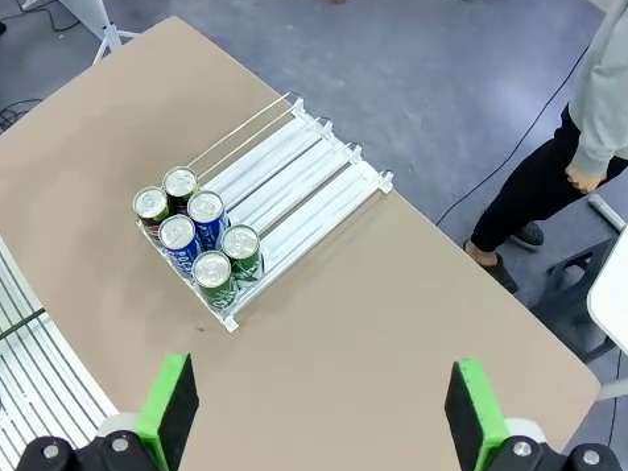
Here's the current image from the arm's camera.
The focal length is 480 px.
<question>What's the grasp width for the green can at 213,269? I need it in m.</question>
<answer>0.046 meters</answer>
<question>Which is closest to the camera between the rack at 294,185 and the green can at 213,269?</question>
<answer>the green can</answer>
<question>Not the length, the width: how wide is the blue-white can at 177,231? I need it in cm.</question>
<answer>4.7 centimeters</answer>
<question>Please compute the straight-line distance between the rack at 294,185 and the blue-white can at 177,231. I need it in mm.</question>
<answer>260 millimeters</answer>
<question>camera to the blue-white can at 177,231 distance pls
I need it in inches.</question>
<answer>24.9 inches</answer>
